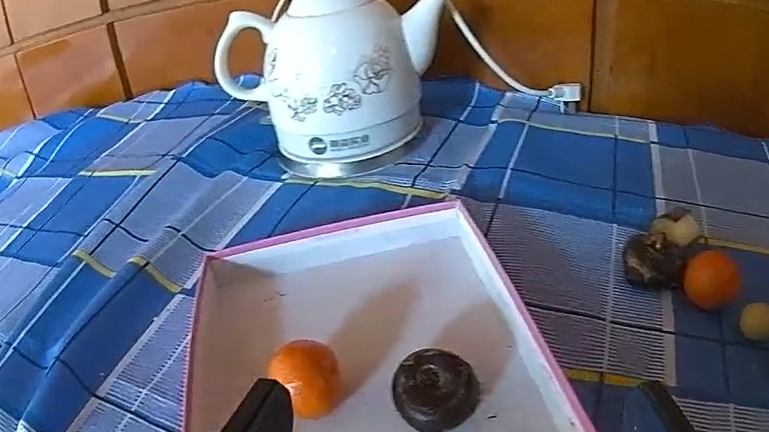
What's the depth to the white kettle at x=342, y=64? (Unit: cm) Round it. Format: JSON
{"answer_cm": 41}
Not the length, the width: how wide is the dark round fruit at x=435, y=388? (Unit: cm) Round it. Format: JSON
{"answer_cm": 4}
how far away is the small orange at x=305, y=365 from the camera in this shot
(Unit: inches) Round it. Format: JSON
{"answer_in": 9}
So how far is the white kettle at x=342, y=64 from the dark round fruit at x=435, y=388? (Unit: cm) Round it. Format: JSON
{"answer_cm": 29}
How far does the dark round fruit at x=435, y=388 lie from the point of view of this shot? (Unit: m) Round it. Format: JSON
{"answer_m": 0.25}
